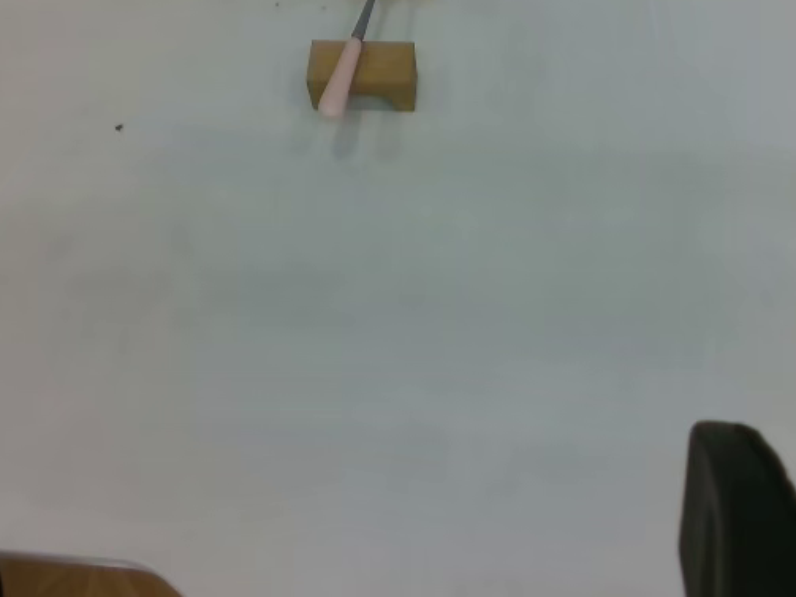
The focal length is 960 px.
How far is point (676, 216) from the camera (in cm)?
54.1
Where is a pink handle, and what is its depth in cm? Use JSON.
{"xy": [336, 94], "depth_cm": 55.2}
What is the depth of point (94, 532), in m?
0.46
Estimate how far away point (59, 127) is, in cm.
57.1
